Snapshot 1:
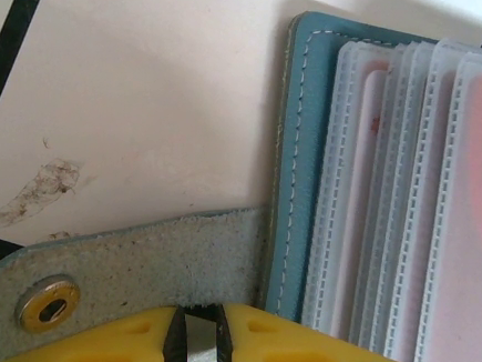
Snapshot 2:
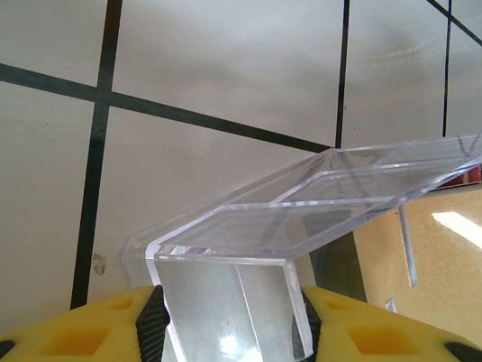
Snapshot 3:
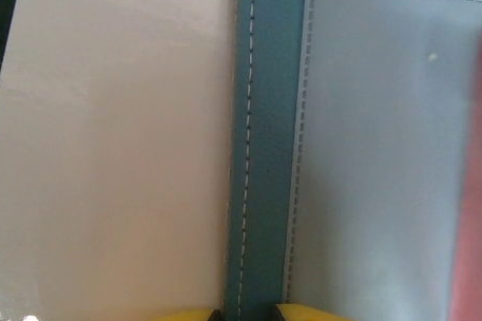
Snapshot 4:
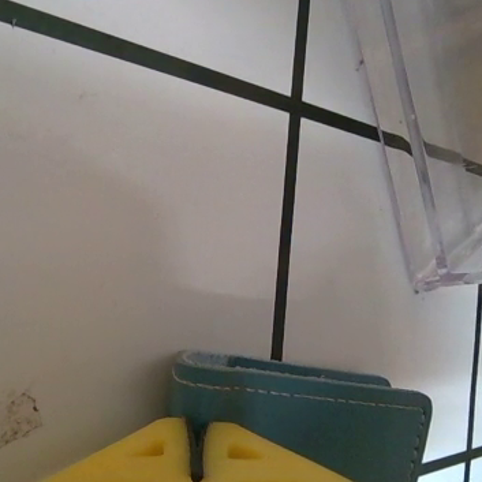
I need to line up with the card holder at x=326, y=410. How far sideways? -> About 26 mm to the right, I think.
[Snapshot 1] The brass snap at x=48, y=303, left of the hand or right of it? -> left
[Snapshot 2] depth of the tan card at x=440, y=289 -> 99 mm.
